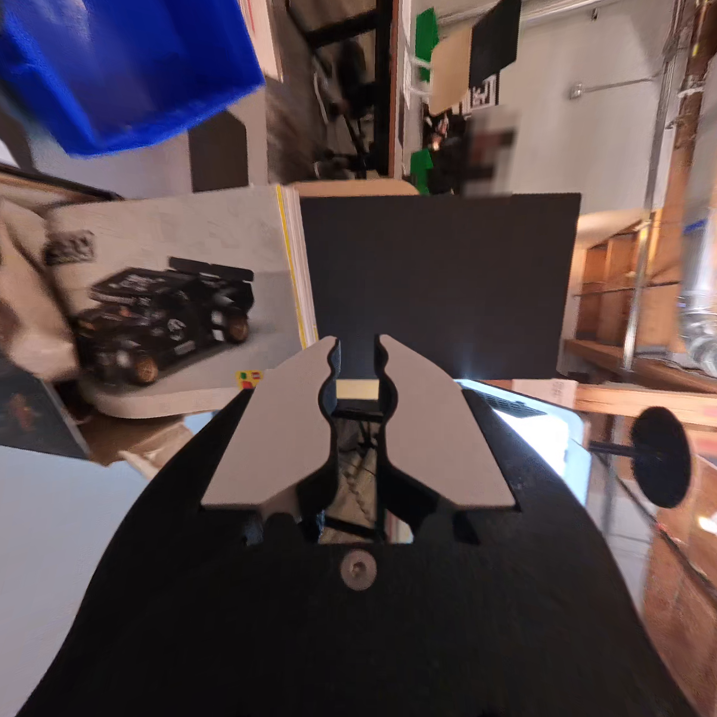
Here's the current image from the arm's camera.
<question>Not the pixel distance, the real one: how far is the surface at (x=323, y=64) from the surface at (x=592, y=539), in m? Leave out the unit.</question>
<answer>2.97</answer>
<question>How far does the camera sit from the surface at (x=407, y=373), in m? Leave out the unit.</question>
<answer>0.10</answer>
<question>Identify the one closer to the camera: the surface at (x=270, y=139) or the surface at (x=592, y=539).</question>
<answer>surface at (x=592, y=539)</answer>
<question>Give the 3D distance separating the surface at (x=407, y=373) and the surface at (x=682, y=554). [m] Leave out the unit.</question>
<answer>4.67</answer>
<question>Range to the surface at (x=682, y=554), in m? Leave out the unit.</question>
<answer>2.95</answer>
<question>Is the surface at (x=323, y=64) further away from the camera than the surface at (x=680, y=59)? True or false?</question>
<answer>False</answer>
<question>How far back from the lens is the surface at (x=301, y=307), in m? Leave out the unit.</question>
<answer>0.16</answer>
